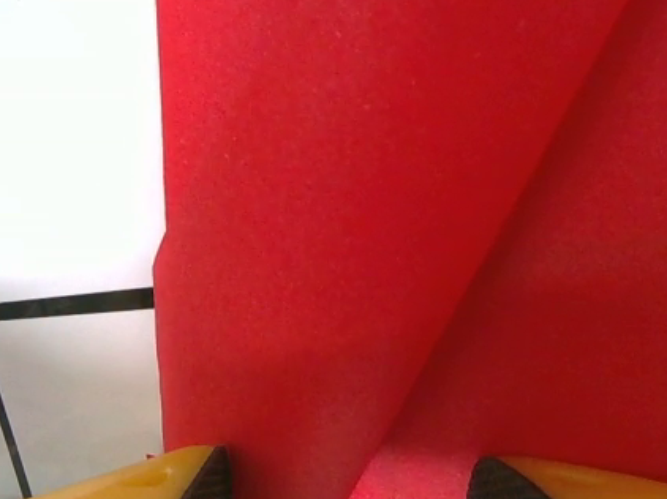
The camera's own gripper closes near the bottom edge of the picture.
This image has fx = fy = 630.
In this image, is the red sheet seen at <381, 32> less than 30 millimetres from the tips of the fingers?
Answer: no
